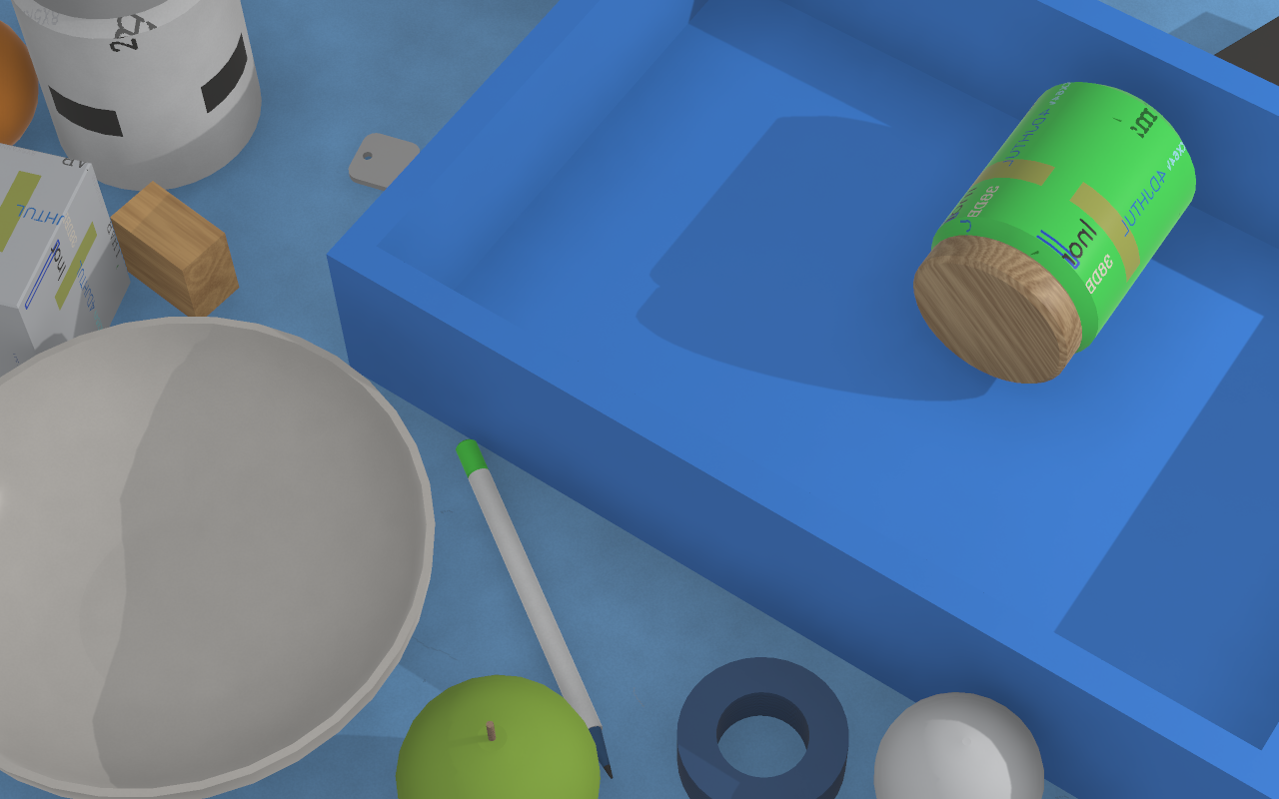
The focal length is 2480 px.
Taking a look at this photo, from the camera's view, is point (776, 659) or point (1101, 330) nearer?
point (776, 659)

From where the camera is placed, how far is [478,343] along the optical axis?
2.864ft

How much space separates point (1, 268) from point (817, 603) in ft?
1.035

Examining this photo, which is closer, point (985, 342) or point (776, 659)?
point (776, 659)

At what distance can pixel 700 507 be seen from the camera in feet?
2.835

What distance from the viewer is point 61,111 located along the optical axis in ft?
3.187

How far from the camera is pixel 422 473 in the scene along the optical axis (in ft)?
2.851

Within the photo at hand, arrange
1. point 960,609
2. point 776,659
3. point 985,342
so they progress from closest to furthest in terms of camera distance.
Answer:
1. point 960,609
2. point 776,659
3. point 985,342

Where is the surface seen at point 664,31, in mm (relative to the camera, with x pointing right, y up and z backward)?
(11, 153, -1027)

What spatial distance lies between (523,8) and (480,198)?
0.136 meters

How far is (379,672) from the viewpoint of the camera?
32.59 inches

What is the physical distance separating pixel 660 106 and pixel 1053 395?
20.6 centimetres

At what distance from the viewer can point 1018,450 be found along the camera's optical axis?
3.046 feet

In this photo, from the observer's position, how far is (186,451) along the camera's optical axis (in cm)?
92.5

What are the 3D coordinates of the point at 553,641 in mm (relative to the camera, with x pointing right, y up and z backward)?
(-31, -86, -883)

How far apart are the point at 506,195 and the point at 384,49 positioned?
0.113m

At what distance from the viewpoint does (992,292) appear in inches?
35.39
